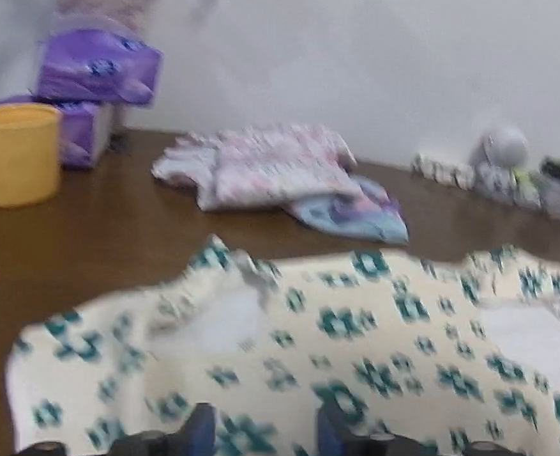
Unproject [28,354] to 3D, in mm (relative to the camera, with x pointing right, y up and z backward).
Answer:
(-129, -61, -213)

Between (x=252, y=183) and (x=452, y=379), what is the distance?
259 millimetres

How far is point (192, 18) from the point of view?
666mm

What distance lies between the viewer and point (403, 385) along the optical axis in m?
0.251

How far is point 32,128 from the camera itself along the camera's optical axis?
14.64 inches

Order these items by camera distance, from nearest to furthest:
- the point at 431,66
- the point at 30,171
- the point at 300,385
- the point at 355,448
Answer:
the point at 355,448
the point at 300,385
the point at 30,171
the point at 431,66

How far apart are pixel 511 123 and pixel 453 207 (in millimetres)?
298

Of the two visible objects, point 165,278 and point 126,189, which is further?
point 126,189

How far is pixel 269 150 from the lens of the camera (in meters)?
0.562

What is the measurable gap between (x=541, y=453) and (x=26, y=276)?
1.146 ft

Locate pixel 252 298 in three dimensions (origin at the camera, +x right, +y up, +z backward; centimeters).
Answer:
(-1.8, -4.7, -31.4)

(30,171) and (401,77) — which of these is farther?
(401,77)

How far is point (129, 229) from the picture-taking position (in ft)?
1.272

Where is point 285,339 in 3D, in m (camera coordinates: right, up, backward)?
(0.004, -0.066, -0.279)

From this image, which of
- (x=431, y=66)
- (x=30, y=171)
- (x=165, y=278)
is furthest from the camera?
(x=431, y=66)

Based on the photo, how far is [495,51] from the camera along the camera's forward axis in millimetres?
751

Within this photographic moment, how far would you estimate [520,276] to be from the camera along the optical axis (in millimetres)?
420

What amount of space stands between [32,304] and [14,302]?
0.013 meters

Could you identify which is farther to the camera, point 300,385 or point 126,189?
point 126,189

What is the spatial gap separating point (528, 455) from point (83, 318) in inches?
10.19

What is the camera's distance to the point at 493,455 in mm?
85

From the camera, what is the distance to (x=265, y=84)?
0.730 meters

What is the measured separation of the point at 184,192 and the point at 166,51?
317mm
